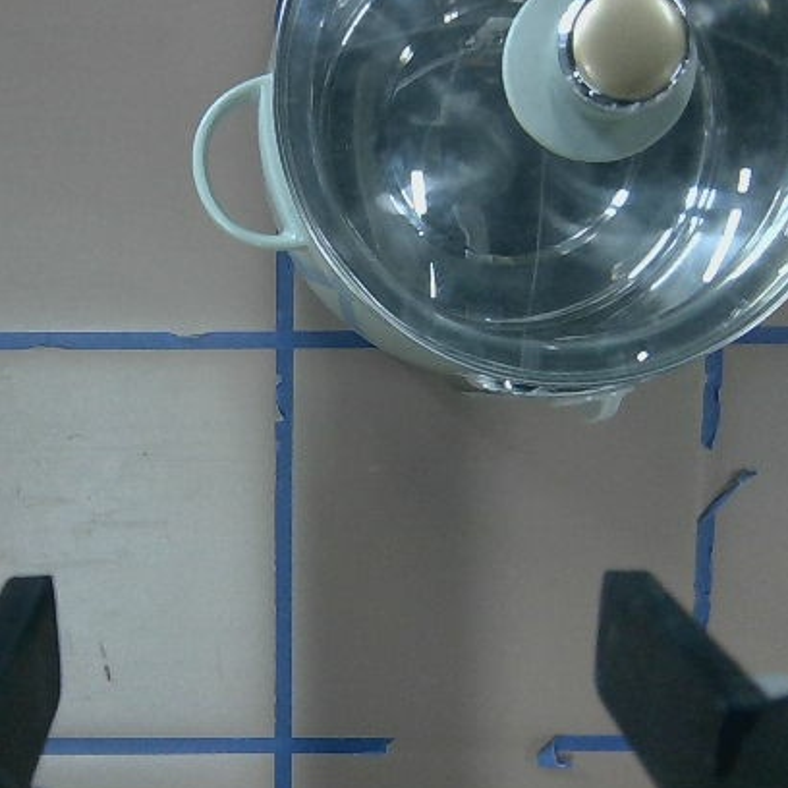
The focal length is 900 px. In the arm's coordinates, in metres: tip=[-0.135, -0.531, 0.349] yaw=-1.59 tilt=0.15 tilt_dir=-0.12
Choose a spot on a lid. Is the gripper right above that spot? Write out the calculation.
Lid: pixel (568, 136)
Going straight down, the gripper lands at: (287, 410)
Error right in the image ≈ 0.098 m
Error up in the image ≈ 0.114 m
Image right, in the arm's axes = (cos(yaw), sin(yaw)) = (cos(-1.59), sin(-1.59)) = (-0.019, -1.000)
Image up, in the arm's axes = (-sin(yaw), cos(yaw)) = (1.000, -0.019)
Move = error right × image right + error up × image up = 0.098 × (-0.019, -1.000) + 0.114 × (1.000, -0.019) = (0.112, -0.100) m
Target = tip + move = (-0.135, -0.531) + (0.112, -0.100) = (-0.023, -0.631) m
Length of the move = √(0.112² + (-0.100)²) = 0.150 m
Lined up (within 0.02 m)? 0.150 ≥ 0.02, so no
